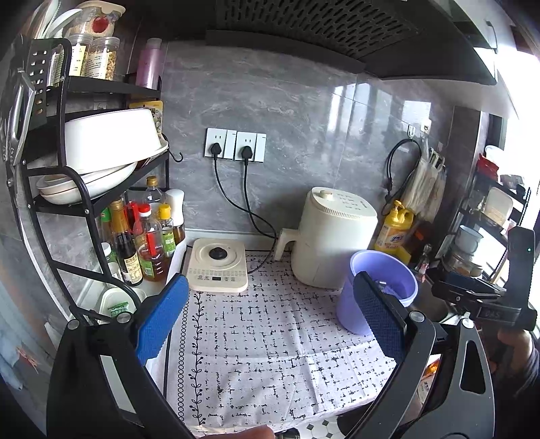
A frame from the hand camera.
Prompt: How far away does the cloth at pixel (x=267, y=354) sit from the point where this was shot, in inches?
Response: Its depth is about 15.0 in.

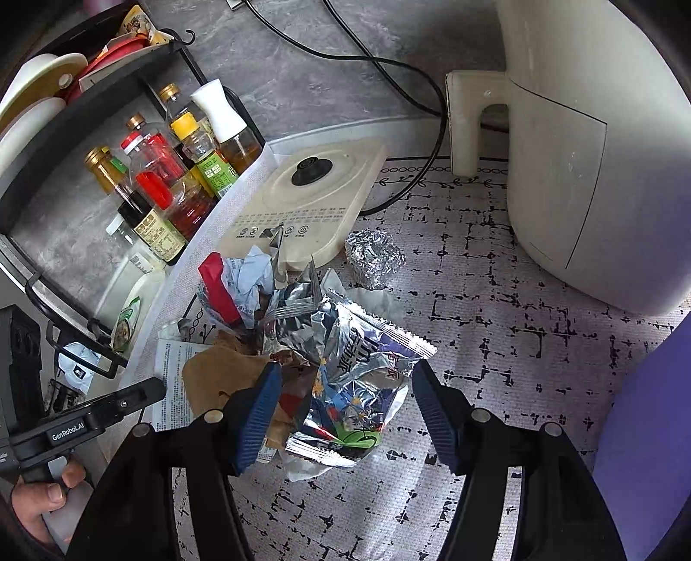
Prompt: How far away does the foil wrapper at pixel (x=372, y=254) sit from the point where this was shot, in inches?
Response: Its depth is about 7.7 in.

